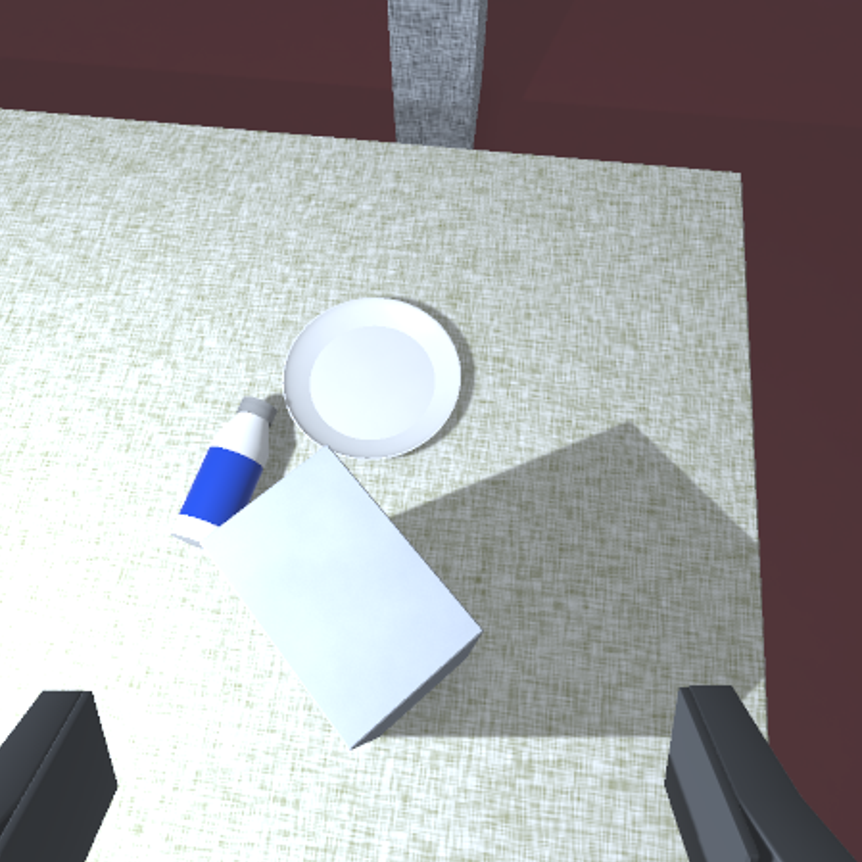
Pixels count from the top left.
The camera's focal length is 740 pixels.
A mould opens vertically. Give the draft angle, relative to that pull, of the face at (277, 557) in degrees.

approx. 90°

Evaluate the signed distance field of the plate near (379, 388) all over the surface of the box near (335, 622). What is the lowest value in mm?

approx. 53 millimetres

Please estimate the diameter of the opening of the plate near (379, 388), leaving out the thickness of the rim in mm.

approx. 149 millimetres

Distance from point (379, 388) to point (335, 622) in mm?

approx. 293 millimetres

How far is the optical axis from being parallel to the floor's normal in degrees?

approx. 21°

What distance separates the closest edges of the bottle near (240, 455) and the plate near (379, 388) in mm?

approx. 9 millimetres

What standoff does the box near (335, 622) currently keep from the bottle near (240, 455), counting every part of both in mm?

approx. 46 millimetres

